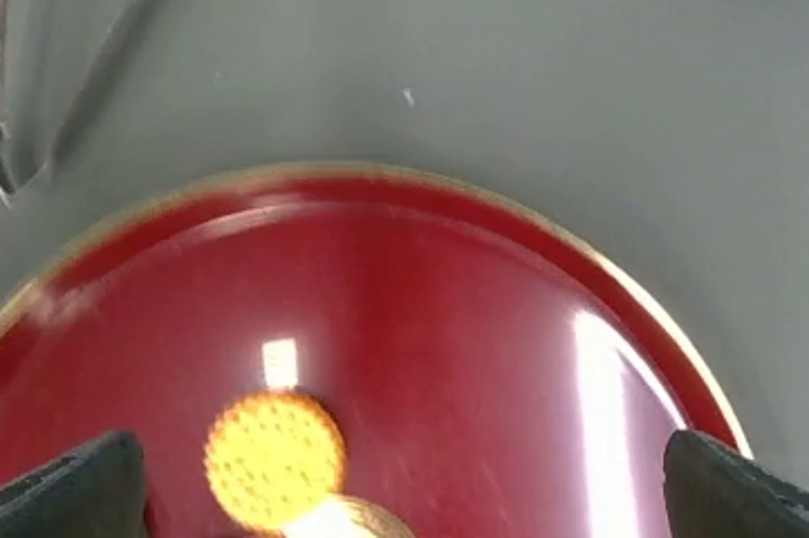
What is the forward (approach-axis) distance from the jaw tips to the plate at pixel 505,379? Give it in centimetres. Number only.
10.9

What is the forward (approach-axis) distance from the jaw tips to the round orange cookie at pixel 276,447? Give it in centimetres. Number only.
8.5

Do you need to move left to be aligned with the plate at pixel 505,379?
no

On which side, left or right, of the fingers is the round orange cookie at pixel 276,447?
left

